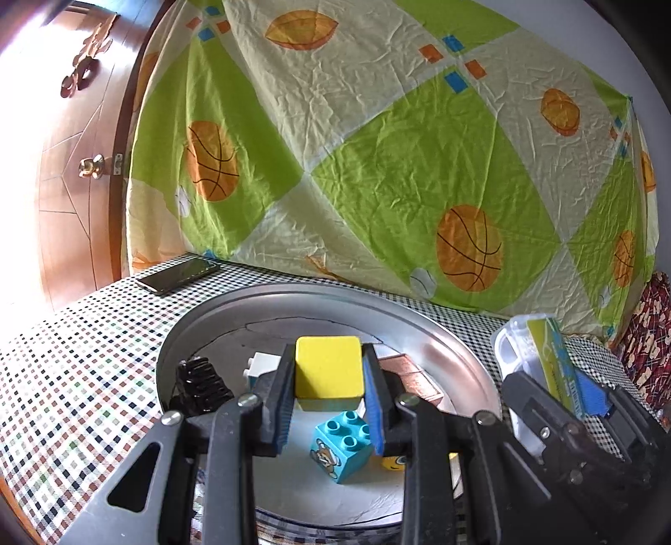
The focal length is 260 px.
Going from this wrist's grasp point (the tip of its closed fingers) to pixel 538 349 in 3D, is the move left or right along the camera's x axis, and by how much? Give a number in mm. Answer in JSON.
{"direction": "right", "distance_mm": 106}

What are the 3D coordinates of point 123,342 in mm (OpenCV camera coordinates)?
(-229, 63, 216)

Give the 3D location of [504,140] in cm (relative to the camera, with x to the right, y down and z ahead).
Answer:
(32.1, -26.6, 32.6)

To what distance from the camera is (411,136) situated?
1.164 ft

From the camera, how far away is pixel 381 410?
0.074m

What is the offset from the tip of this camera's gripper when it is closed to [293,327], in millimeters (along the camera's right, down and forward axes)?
(-41, 14, 171)

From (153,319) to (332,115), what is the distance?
411mm

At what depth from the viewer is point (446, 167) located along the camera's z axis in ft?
1.200

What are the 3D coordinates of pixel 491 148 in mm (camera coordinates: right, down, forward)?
(289, -245, 336)

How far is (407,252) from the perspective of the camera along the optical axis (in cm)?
44.3

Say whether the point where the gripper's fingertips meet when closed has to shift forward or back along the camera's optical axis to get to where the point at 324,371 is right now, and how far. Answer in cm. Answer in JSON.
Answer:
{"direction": "back", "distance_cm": 2.7}

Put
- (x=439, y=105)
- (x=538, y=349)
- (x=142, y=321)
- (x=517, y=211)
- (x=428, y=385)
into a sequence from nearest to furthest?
(x=538, y=349), (x=428, y=385), (x=142, y=321), (x=439, y=105), (x=517, y=211)

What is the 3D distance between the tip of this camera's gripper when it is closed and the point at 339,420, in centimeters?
5.6

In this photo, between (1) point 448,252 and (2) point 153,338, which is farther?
(1) point 448,252

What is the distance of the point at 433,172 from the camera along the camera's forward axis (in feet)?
1.225

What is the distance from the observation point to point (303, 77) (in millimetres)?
337

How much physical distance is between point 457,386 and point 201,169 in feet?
1.720

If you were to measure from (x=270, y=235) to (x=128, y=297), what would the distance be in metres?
0.277

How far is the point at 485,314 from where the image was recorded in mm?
467

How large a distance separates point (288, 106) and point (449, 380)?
0.474 metres

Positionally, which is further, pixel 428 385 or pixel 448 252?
pixel 448 252

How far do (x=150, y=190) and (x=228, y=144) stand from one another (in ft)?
0.721

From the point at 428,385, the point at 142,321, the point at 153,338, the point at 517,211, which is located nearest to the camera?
the point at 428,385

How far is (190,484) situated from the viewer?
0.168ft

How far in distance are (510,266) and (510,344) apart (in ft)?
1.327

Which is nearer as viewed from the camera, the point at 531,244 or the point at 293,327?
the point at 293,327

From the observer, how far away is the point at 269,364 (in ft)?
0.657
